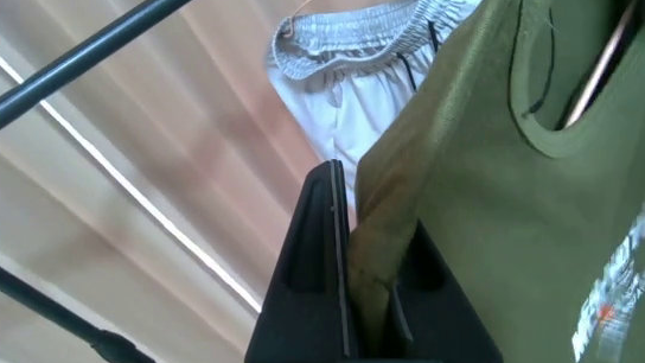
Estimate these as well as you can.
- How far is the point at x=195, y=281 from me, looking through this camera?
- 811 millimeters
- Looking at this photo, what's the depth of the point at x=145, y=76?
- 629 millimeters
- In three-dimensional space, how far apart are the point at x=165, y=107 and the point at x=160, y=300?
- 422 millimeters
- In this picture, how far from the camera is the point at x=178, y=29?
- 626 millimeters
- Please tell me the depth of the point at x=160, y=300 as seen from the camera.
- 817 millimeters
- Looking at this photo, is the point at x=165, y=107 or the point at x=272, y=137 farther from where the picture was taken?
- The point at x=272, y=137
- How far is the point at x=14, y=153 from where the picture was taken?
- 601 millimeters
